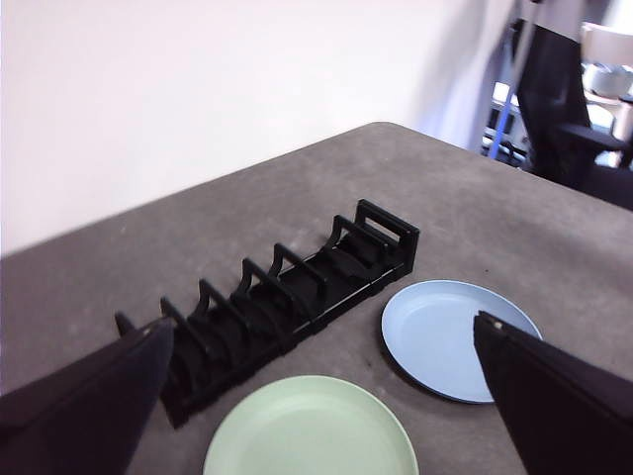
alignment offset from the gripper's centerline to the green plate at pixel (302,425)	0.023 meters left; 0.282 meters down
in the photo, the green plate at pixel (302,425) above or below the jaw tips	below
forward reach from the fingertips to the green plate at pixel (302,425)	0.264 meters
